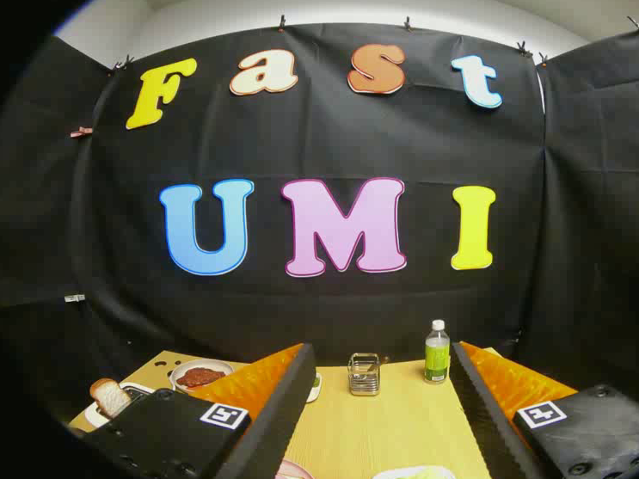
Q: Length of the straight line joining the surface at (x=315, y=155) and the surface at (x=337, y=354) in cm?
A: 69.3
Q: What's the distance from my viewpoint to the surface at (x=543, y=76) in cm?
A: 70.9
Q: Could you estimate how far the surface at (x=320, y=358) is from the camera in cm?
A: 81.3
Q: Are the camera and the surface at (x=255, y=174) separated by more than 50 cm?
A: Yes
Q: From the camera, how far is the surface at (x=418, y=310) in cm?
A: 80.2
